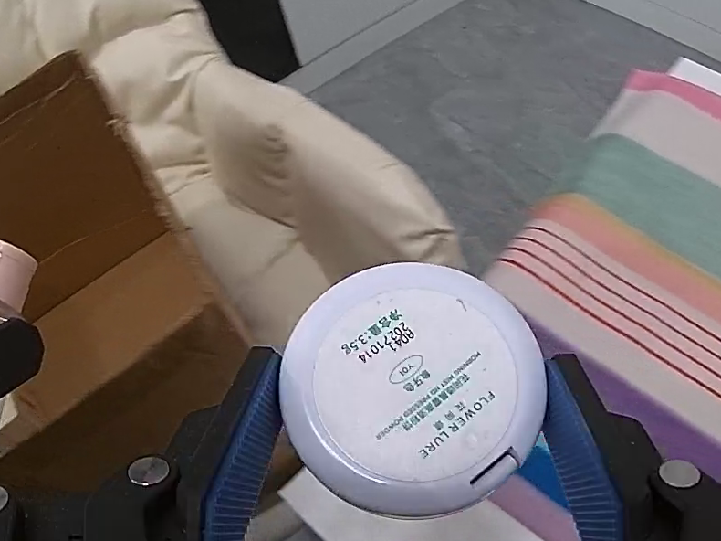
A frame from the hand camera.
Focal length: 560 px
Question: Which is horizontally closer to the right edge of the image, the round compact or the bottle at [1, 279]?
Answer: the round compact

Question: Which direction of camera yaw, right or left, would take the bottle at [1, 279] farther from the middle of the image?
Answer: right

